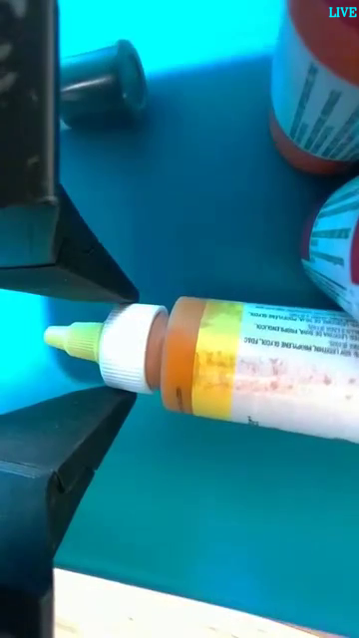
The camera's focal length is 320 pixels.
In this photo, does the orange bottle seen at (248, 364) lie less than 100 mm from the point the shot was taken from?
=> Yes
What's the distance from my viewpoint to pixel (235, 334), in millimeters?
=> 81 mm
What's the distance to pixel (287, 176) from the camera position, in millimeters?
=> 92 mm
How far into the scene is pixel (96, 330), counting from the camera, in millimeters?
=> 93 mm
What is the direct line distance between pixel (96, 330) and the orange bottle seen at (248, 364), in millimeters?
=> 44 mm
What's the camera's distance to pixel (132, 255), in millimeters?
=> 109 mm
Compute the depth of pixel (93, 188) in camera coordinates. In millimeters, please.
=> 106 mm
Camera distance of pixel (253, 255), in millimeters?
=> 100 mm
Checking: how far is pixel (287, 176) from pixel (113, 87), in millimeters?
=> 54 mm
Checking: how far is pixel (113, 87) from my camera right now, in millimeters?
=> 86 mm
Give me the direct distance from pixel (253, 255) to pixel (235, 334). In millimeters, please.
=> 32 mm
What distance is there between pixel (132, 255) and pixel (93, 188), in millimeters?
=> 25 mm
